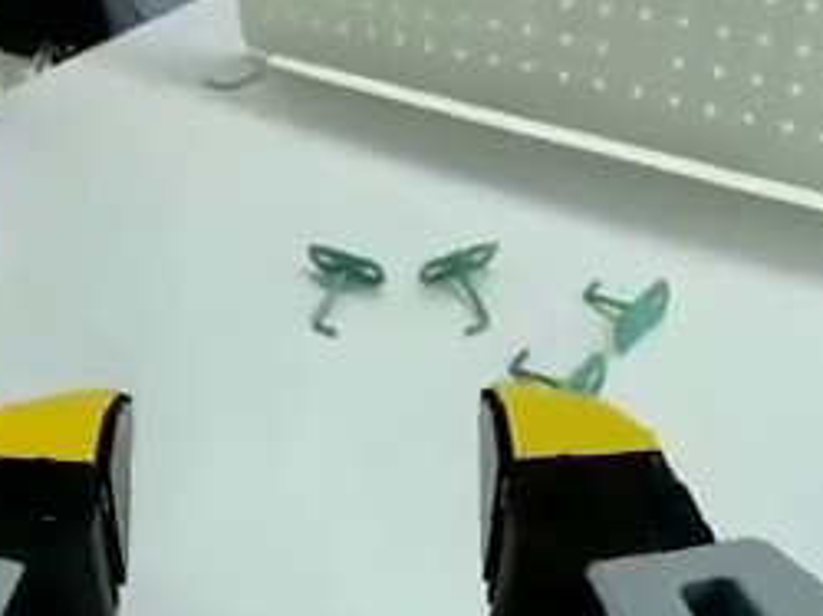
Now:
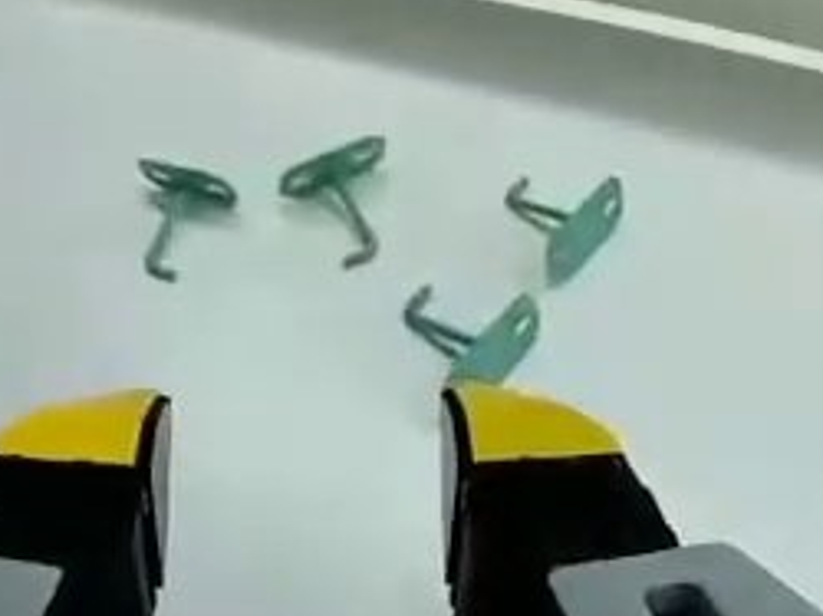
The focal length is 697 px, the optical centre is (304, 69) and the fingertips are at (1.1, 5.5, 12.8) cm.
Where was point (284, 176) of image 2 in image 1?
[423, 266]
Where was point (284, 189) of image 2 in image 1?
[422, 276]
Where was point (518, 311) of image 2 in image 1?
[590, 367]
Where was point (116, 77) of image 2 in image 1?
[269, 180]
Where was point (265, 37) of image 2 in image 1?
[381, 158]
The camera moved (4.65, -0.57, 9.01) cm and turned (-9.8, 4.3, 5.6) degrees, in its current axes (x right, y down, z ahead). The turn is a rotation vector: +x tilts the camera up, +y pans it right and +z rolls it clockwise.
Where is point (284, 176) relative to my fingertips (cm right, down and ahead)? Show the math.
Same point in image 1: (423, 266)
Lens distortion: small
With the camera's turn undone = (423, 266) rotated by (9.8, -4.3, -5.6) degrees = (379, 131)
Parallax in x = 379 - 284 = 95 px
Pixels from centre = 379 - 304 = 75 px
Depth = (focal length · move right - pixels from centre · move ahead) / parallax = (697 · 4.65 - 75 · 9.01) / 95 = (3241.05 - 675.75) / 95 = 2565.3 / 95 = 27.0 cm
Right of the camera = (x - centre x) · depth / focal length = (284 - 304) · 27.0 / 697 = -0.8 cm
Down from the camera = (y - centre y) · depth / focal length = (176 - 69) · 27.0 / 697 = 4.1 cm
From the fingertips = (right, down, depth) - fingertips = (-0.8, 4.1, 27.0) - (1.1, 5.5, 12.8) = (-1.9, -1.4, 14.2) cm
Is that point where the fingertips would close? no
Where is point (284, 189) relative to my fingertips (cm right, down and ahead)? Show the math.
Same point in image 1: (422, 276)
Lens distortion: small
With the camera's turn undone = (422, 276) rotated by (9.8, -4.3, -5.6) degrees = (379, 141)
Parallax in x = 379 - 284 = 95 px
Pixels from centre = 379 - 304 = 75 px
Depth = (focal length · move right - pixels from centre · move ahead) / parallax = (697 · 4.65 - 75 · 9.01) / 95 = (3241.05 - 675.75) / 95 = 2565.3 / 95 = 27.0 cm
Right of the camera = (x - centre x) · depth / focal length = (284 - 304) · 27.0 / 697 = -0.8 cm
Down from the camera = (y - centre y) · depth / focal length = (189 - 69) · 27.0 / 697 = 4.6 cm
From the fingertips = (right, down, depth) - fingertips = (-0.8, 4.6, 27.0) - (1.1, 5.5, 12.8) = (-1.9, -0.9, 14.2) cm
Is that point where the fingertips would close? no
